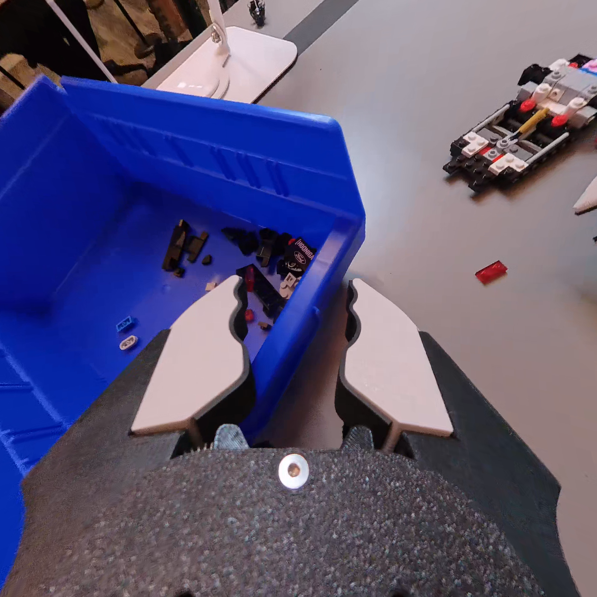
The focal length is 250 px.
- Distance (the surface at 71,64, the surface at 211,418): 86 inches
- greater camera distance (the surface at 257,118, the surface at 211,418): The surface at 257,118
- the surface at 257,118 / the surface at 441,29 distance: 11 inches
- the surface at 429,313 camera depth: 7 inches
- camera distance difference the surface at 441,29 vs the surface at 553,418: 4 inches
